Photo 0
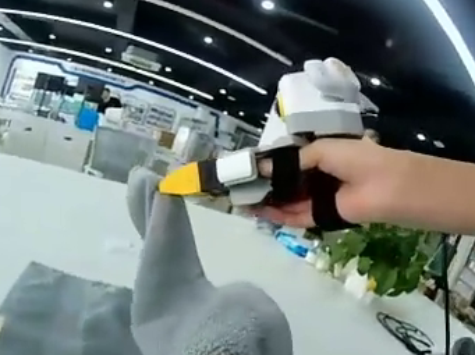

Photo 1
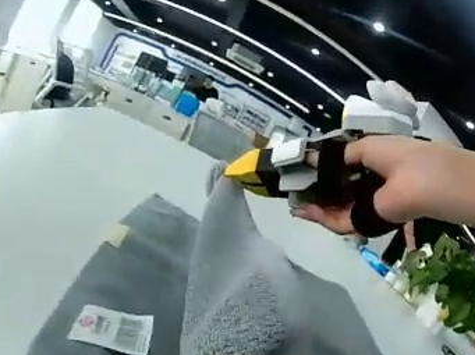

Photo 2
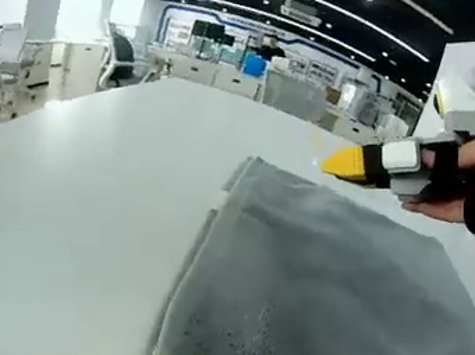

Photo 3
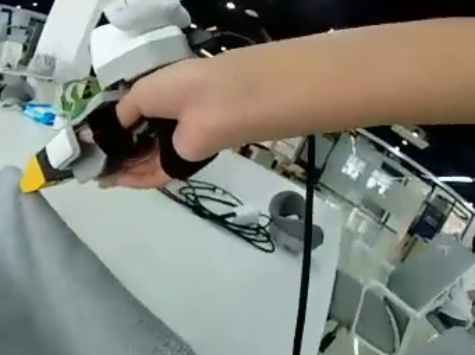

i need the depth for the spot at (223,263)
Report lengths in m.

about 0.43 m

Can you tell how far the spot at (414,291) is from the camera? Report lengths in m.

about 1.11 m

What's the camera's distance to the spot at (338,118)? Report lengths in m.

about 0.14 m

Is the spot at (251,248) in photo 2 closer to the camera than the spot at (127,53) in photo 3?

nope

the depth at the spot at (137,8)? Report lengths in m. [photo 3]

about 0.17 m

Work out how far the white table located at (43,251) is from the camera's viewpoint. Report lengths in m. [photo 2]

about 0.15 m

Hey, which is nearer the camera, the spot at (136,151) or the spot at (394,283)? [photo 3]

the spot at (136,151)

